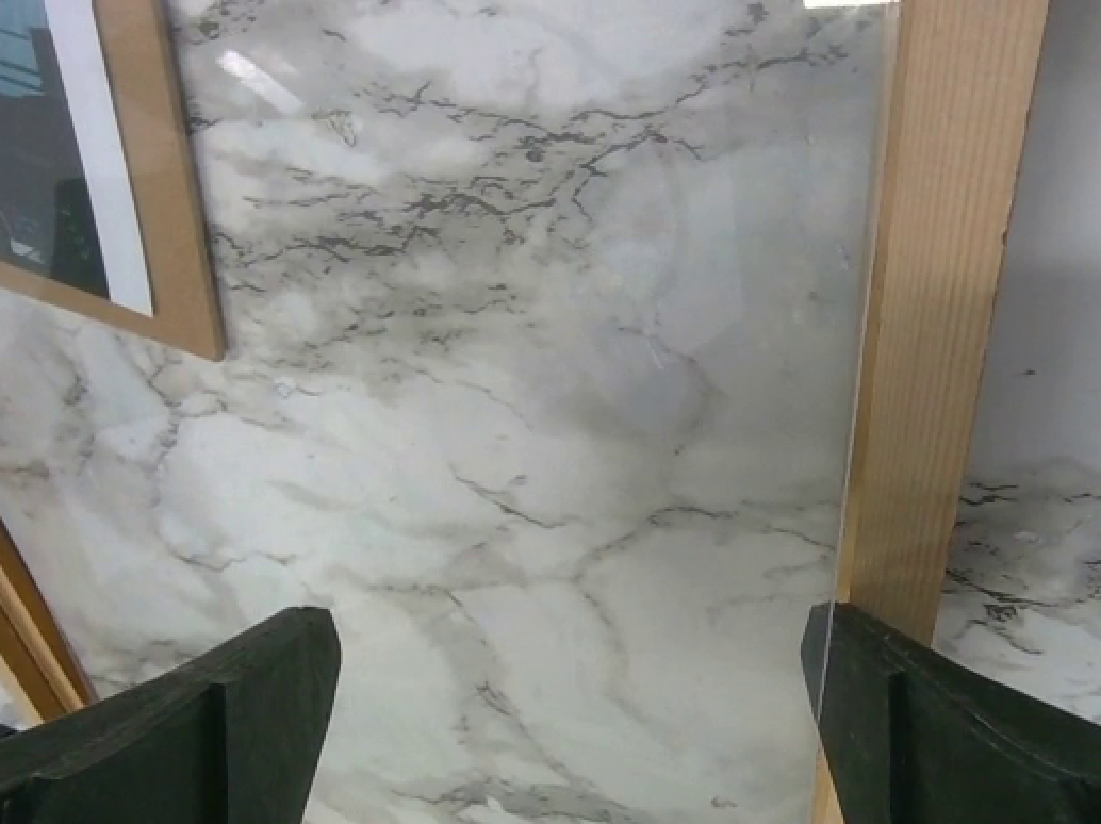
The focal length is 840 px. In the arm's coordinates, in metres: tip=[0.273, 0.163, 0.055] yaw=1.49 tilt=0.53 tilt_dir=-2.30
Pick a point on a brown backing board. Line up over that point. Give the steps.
Brown backing board: at (184, 320)
Where the gripper would land: (656, 512)
Gap right in the image ≈ -0.121 m
Gap up in the image ≈ 0.029 m
Image right, in the arm's axes = (cos(yaw), sin(yaw)) = (cos(1.49), sin(1.49)) = (0.081, 0.997)
Image up, in the arm's axes = (-sin(yaw), cos(yaw)) = (-0.997, 0.081)
Move = gap right · image right + gap up · image up = -0.121 · (0.081, 0.997) + 0.029 · (-0.997, 0.081) = (-0.039, -0.118) m
Target = tip + move = (0.273, 0.163) + (-0.039, -0.118) = (0.234, 0.045) m
Length of the move = √((-0.039)² + (-0.118)²) = 0.124 m
Lined up before the move (within 0.02 m)? 0.124 ≥ 0.02, so no
